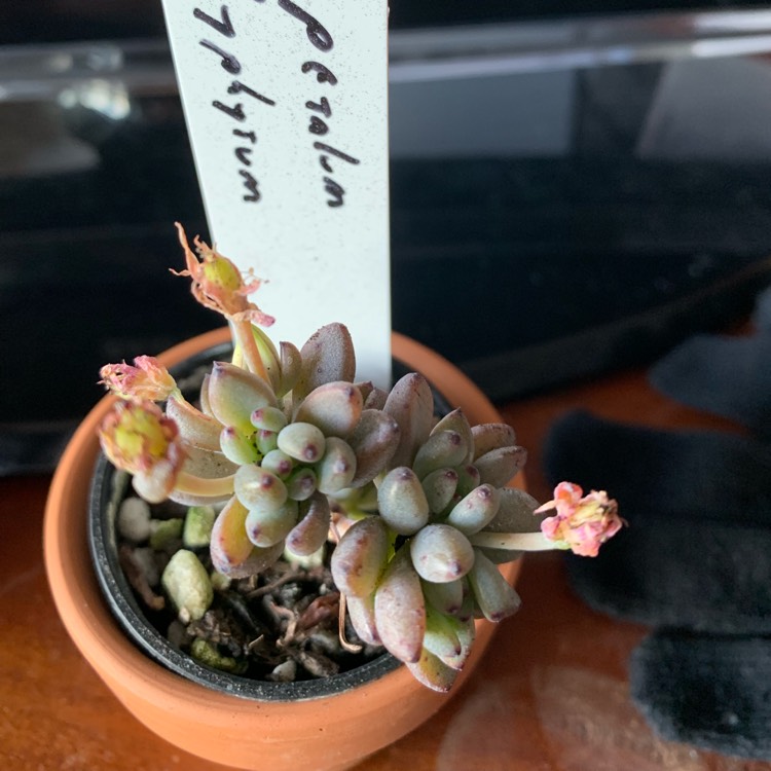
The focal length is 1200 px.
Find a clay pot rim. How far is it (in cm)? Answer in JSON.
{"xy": [88, 595], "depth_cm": 15.7}
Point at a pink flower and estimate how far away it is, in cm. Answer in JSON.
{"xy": [220, 283], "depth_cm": 13.5}
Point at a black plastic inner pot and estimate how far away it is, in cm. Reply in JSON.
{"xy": [137, 618], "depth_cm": 15.3}
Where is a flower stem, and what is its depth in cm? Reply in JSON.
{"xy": [513, 541], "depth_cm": 13.6}
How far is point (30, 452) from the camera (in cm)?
19.7
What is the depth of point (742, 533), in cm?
19.3
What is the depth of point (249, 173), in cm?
15.3
